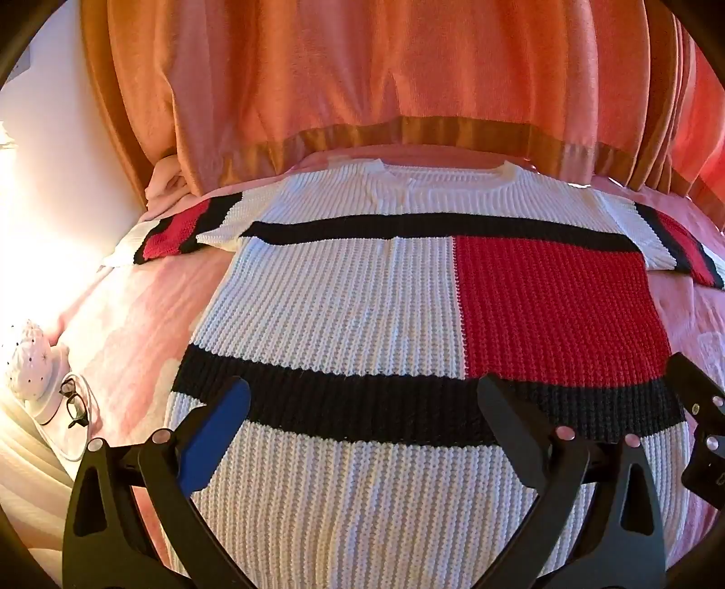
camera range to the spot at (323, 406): 7.8 inches
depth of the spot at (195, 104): 12.6 inches
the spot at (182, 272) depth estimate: 14.1 inches
